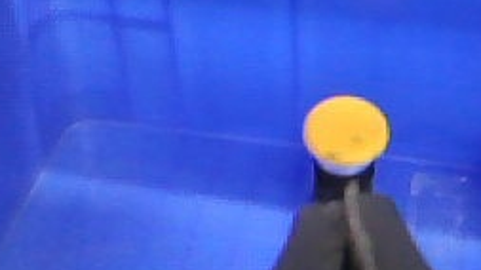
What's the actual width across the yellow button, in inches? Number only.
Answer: 1.4
